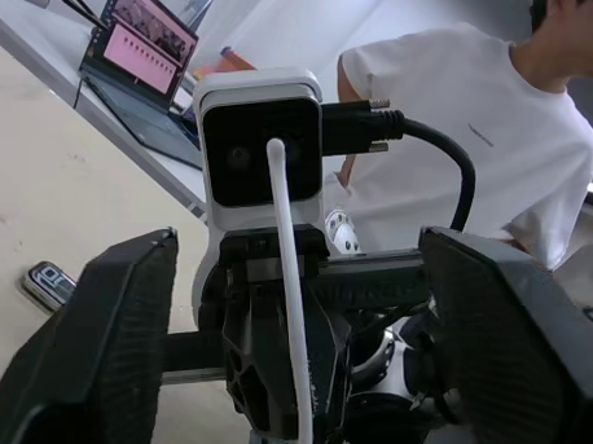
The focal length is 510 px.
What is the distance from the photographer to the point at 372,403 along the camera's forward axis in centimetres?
31.7

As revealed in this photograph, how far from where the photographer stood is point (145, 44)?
1.134m

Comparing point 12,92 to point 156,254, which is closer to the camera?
point 156,254

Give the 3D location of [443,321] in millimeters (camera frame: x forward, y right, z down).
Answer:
(96, 27, 18)

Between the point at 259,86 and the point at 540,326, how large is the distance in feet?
0.414

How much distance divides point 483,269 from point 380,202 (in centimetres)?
87.1

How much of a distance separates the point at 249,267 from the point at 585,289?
0.723 feet

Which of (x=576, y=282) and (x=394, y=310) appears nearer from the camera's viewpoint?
(x=394, y=310)

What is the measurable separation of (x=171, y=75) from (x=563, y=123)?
0.874m

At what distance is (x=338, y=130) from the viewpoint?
0.182 metres

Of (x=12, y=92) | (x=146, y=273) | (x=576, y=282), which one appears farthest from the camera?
(x=12, y=92)

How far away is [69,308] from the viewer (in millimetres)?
67

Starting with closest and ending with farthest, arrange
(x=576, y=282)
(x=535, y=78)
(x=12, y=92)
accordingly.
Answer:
(x=576, y=282) → (x=12, y=92) → (x=535, y=78)

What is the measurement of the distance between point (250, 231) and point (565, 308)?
0.126m

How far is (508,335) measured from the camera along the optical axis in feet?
0.233

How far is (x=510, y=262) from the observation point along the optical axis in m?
0.078

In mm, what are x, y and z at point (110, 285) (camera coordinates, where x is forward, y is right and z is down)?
(71, -26, 9)

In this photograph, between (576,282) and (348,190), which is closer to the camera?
(576,282)

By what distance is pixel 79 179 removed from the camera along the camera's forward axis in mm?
456

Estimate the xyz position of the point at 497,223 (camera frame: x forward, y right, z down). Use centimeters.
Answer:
(95.3, 36.4, 0.2)

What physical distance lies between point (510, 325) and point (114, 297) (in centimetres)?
5.4

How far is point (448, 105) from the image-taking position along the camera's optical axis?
927 mm

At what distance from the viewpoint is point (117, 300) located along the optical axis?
0.223 feet
